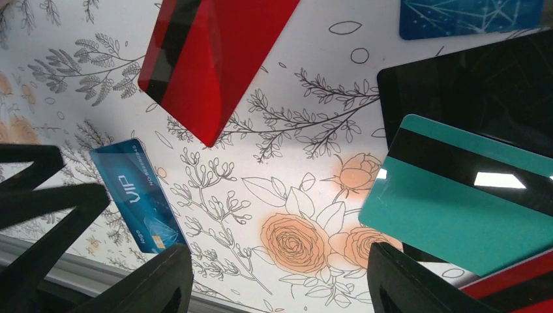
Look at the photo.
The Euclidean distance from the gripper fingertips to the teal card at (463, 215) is 73 mm.
